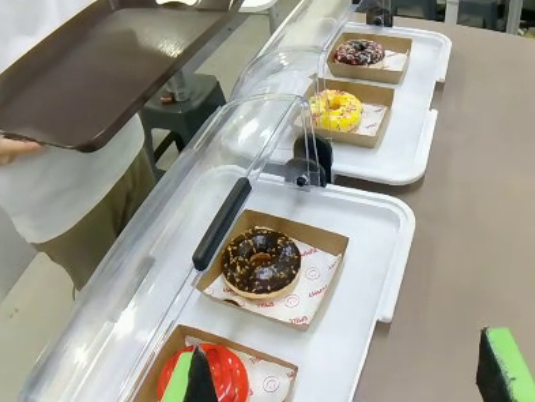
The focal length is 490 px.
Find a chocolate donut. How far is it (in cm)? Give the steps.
Pixel: (262, 260)
Opposite edges: (222, 263), (300, 263)
Size in the image = 300 - 222 = 78 px
Actual size ≈ 8.9 cm
Distance = focal length × actual size / size in the image = 490 × 8.9 / 78 = 55.9 cm
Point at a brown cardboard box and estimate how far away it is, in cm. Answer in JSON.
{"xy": [324, 240], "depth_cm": 59.3}
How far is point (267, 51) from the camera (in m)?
0.612
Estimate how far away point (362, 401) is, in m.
0.476
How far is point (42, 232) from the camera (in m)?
0.791
